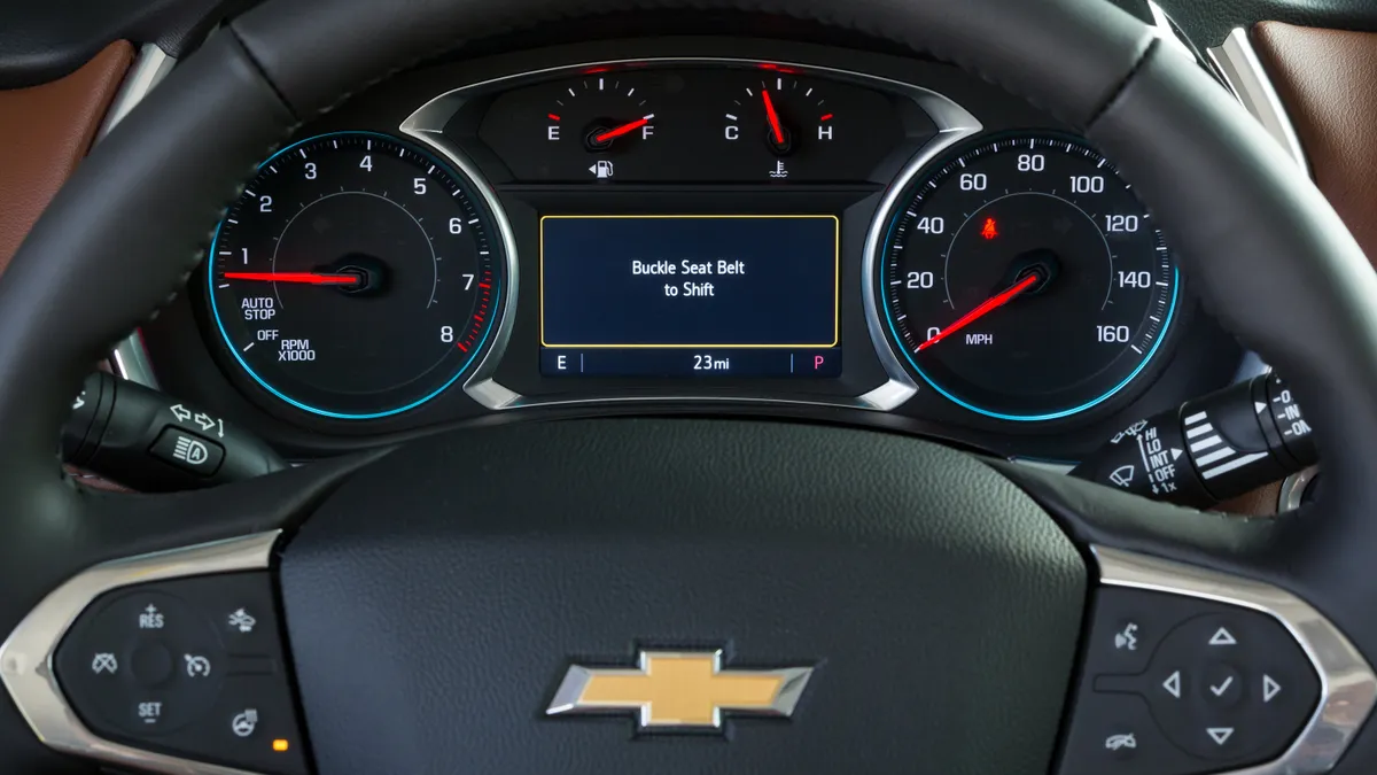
(1) Please tell me how long the red needle near 296,278 is. (in cm)
Solution: 4.2
(2) how long is the instrument cluster
(in cm)
Solution: 30.5
(3) how long is the thing, the chrome gauge bezel
(in cm)
Solution: 18.0
(4) Distance of the instrument cluster from the lens (cm)?
Solution: 72.9
(5) Let me know the depth of the red needle near 296,278. (in cm)
Solution: 73.4
